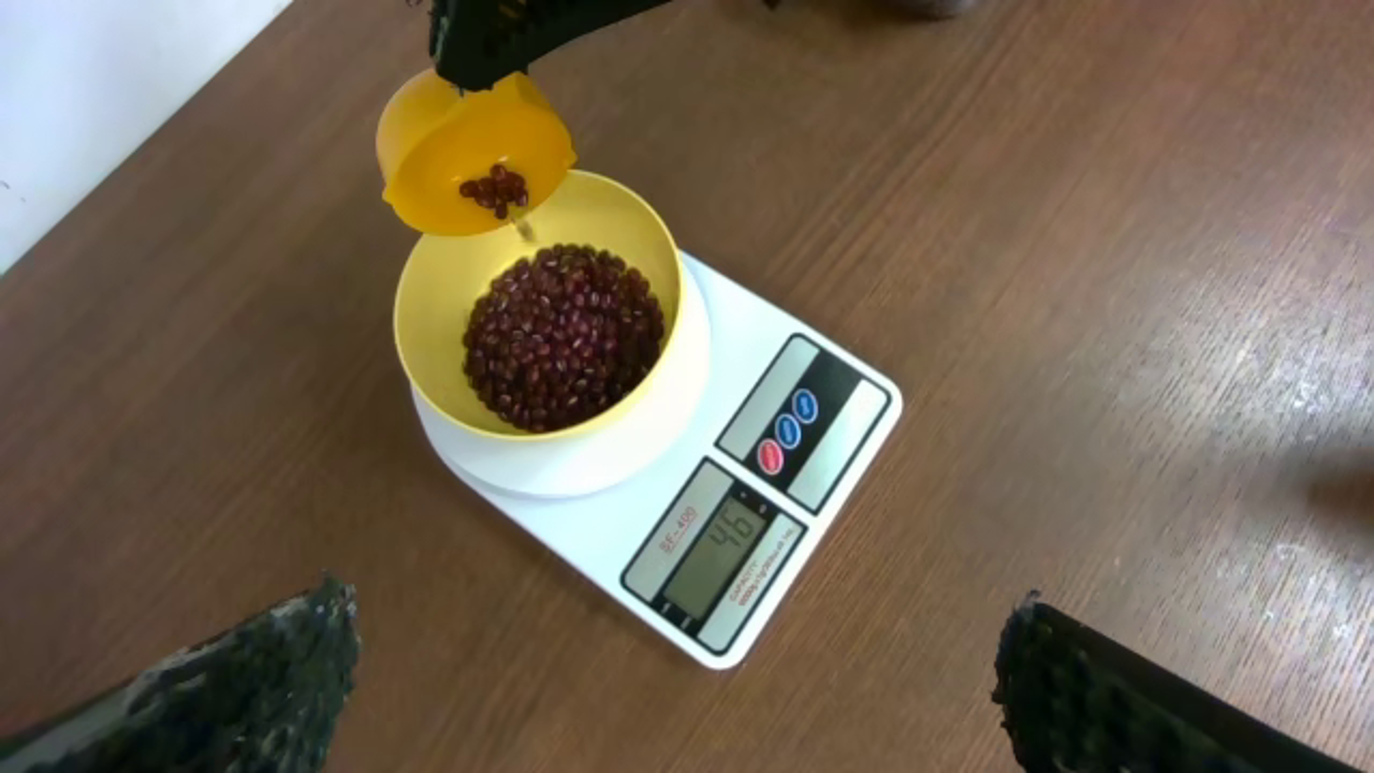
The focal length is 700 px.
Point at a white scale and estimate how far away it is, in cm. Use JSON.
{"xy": [683, 503], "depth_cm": 31.2}
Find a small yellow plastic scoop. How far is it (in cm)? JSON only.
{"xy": [451, 132], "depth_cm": 21.8}
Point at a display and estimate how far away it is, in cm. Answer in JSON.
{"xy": [733, 535], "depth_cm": 30.9}
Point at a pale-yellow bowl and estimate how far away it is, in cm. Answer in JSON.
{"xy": [593, 213], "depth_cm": 31.3}
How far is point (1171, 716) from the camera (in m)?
0.067
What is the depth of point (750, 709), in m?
0.301
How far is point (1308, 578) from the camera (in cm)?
29.6
